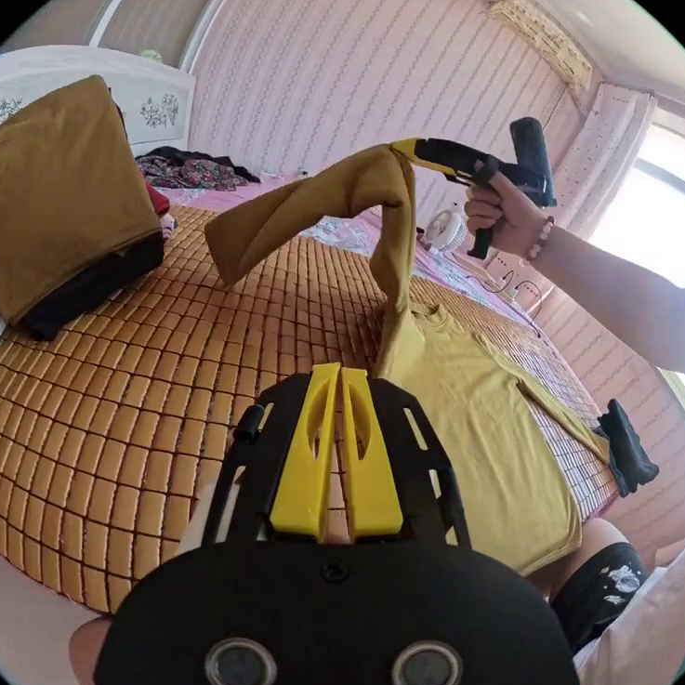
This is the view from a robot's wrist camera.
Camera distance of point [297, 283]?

48.7 centimetres.

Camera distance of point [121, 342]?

24.3 centimetres.

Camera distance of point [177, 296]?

33.5 centimetres.

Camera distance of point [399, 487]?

6.5 centimetres.

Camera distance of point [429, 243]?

122.1 centimetres.

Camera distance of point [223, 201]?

74.1 centimetres.

